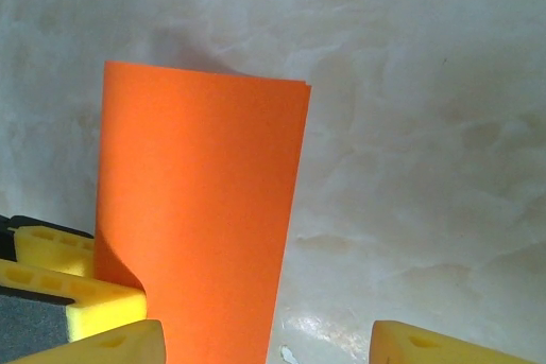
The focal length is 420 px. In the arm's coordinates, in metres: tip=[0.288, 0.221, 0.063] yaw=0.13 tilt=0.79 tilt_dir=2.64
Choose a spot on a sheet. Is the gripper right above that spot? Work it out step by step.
Sheet: pixel (196, 243)
Going straight down, the gripper lands at: (371, 289)
Error right in the image ≈ -0.066 m
Error up in the image ≈ 0.011 m
Image right, in the arm's axes = (cos(yaw), sin(yaw)) = (cos(0.13), sin(0.13)) = (0.992, 0.130)
Image up, in the arm's axes = (-sin(yaw), cos(yaw)) = (-0.130, 0.992)
Move = error right · image right + error up · image up = -0.066 · (0.992, 0.130) + 0.011 · (-0.130, 0.992) = (-0.067, 0.002) m
New position = tip + move = (0.288, 0.221) + (-0.067, 0.002) = (0.221, 0.223) m
Length of the move = √((-0.067)² + 0.002²) = 0.067 m
Lined up (within 0.02 m)? 0.067 ≥ 0.02, so no
